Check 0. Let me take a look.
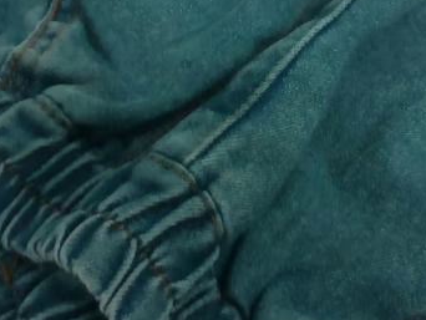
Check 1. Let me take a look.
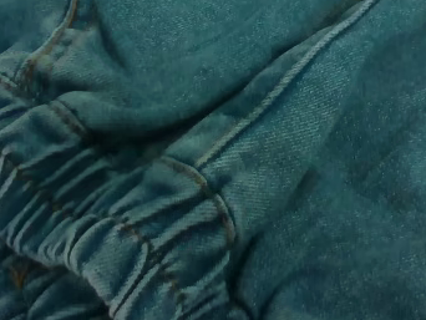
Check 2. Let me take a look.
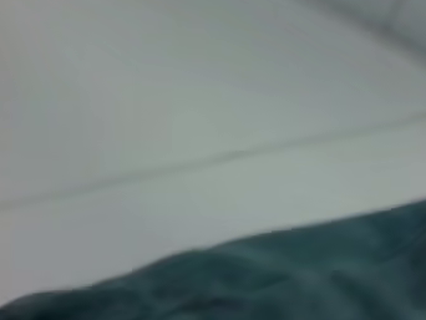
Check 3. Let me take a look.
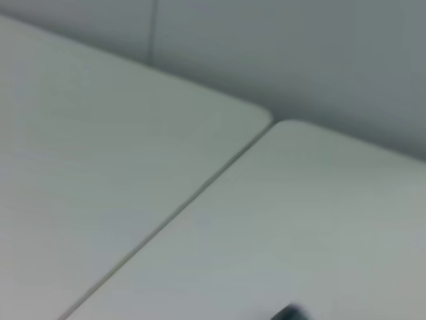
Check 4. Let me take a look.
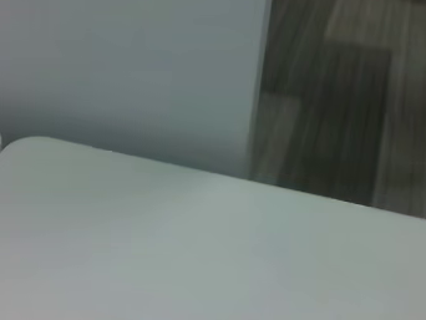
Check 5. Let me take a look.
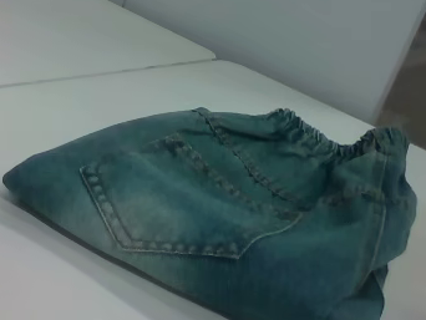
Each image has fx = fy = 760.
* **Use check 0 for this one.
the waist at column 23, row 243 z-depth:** 212 mm
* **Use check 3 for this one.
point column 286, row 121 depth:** 842 mm
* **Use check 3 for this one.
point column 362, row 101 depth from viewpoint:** 851 mm
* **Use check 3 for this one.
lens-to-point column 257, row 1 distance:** 850 mm
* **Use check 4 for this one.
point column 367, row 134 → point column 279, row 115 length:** 251 mm
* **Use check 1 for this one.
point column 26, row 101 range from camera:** 239 mm
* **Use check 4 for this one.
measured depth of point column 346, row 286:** 530 mm
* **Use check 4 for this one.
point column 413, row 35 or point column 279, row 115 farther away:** point column 413, row 35
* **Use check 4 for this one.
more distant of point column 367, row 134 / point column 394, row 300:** point column 367, row 134
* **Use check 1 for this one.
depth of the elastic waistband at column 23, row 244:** 212 mm
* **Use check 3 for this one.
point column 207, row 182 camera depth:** 722 mm
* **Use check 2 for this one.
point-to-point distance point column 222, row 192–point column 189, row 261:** 151 mm
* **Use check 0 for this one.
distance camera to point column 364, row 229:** 252 mm
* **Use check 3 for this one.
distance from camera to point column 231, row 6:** 867 mm
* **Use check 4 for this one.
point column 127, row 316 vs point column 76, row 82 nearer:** point column 127, row 316
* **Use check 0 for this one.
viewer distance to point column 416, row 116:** 279 mm
